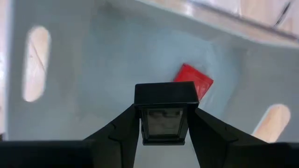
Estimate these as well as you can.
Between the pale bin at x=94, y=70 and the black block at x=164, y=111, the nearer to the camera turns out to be the black block.
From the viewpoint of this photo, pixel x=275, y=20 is 15.7 cm away.
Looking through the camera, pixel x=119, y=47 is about 16.7 cm away.
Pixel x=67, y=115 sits 19.4 cm from the camera.
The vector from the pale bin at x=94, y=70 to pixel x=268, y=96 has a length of 21.1 cm.
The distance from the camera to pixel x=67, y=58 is 17.2 cm.
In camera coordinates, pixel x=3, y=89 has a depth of 18.4 cm.
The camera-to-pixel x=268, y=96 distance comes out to 18.2 cm.
